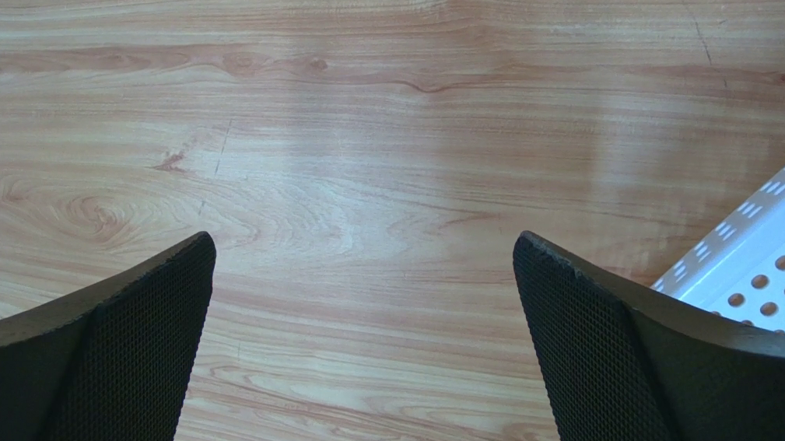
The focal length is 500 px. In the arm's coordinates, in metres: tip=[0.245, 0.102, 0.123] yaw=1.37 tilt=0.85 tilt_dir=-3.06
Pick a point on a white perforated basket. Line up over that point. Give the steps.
White perforated basket: pixel (774, 272)
Going straight down, the gripper lands at: (434, 195)
Error right in the image: about 0.145 m
Error up in the image: about -0.028 m
Image right, in the arm's axes = (cos(yaw), sin(yaw)) = (cos(1.37), sin(1.37)) = (0.199, 0.980)
Image up, in the arm's axes = (-sin(yaw), cos(yaw)) = (-0.980, 0.199)
Move = error right * image right + error up * image up = 0.145 * (0.199, 0.980) + (-0.028) * (-0.980, 0.199) = (0.056, 0.137) m
Goal = tip + move = (0.245, 0.102) + (0.056, 0.137) = (0.301, 0.239) m
Length of the move = sqrt(0.056^2 + 0.137^2) = 0.148 m
Lined up before the move (within 0.02 m)? 0.148 >= 0.02, so no
